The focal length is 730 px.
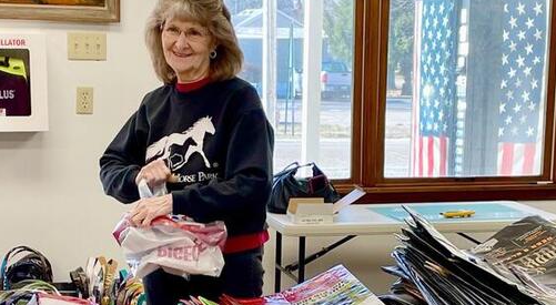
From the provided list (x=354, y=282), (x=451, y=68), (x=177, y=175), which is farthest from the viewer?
(x=451, y=68)

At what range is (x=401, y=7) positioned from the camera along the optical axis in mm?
3324

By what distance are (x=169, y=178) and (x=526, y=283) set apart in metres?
0.70

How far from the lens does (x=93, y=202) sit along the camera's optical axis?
9.74 feet

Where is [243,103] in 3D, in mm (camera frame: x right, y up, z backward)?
(-72, 102, -1523)

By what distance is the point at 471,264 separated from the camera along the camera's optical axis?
97 centimetres

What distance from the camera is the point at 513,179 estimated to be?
11.5 feet

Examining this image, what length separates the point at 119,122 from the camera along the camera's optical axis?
296 cm

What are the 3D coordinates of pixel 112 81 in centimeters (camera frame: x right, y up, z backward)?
(-67, 29, -293)

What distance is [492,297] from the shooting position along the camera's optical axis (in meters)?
0.93

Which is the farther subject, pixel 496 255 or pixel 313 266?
pixel 313 266

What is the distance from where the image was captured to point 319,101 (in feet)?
10.8

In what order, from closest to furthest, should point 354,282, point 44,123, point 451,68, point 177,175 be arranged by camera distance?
point 354,282 < point 177,175 < point 44,123 < point 451,68

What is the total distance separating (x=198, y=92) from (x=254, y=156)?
24 cm

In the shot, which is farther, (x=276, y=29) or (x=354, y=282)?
(x=276, y=29)

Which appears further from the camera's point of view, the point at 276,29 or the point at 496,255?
the point at 276,29

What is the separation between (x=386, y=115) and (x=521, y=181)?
738 mm

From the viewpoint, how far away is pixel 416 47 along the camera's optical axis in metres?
3.38

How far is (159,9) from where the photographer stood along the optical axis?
160 cm

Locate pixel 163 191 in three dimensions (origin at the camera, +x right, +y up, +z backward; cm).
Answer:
(-22, -7, -137)

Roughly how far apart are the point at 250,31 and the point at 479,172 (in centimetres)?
129

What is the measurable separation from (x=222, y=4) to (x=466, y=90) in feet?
6.92

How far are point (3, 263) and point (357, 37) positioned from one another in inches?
69.3
